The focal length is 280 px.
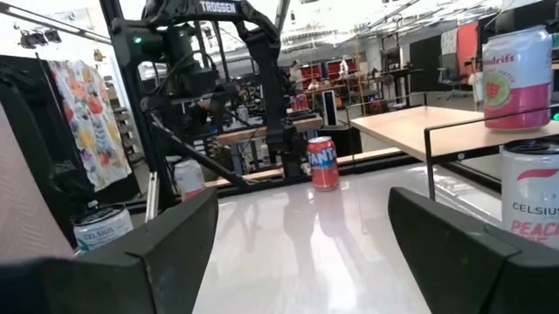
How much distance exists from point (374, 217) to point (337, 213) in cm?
7.2

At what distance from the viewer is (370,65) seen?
445.5 cm

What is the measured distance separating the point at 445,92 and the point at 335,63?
1673 mm

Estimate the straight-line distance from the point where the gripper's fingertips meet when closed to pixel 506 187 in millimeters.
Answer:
291

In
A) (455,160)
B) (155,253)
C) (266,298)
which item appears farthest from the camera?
(266,298)

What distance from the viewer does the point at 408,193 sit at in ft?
0.322

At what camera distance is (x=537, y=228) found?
272mm

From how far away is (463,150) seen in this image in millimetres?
332

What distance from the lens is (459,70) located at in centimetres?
403.1

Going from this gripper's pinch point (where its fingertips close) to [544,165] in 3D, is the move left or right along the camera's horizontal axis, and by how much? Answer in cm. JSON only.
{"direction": "right", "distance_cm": 23.3}

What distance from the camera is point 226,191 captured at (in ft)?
2.560

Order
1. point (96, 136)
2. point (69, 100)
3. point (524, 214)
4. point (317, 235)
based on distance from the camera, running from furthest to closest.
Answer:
point (96, 136), point (69, 100), point (317, 235), point (524, 214)

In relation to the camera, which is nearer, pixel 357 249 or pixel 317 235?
pixel 357 249

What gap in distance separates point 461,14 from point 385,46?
113.8 centimetres

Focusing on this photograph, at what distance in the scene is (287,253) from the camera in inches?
17.83

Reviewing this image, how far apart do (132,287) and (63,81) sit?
3590 millimetres

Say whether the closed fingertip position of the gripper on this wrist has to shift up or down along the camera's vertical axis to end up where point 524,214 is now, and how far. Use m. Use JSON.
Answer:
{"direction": "down", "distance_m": 0.038}

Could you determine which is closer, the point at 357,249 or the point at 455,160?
the point at 455,160

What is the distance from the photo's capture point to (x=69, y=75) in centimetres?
292.2

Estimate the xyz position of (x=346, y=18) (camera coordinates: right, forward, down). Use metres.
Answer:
(1.019, 4.251, -2.089)

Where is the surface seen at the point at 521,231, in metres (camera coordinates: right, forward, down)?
(0.246, 0.283, 0.076)

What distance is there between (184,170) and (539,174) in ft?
2.097

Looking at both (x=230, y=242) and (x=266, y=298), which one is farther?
(x=230, y=242)

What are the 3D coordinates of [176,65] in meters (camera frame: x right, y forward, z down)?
(-0.181, 0.500, -0.161)

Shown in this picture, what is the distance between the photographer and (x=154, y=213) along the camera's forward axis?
0.707 metres

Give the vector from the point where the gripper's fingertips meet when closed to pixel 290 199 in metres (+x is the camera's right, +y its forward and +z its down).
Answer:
(0.017, 0.560, 0.082)

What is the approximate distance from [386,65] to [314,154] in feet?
13.731
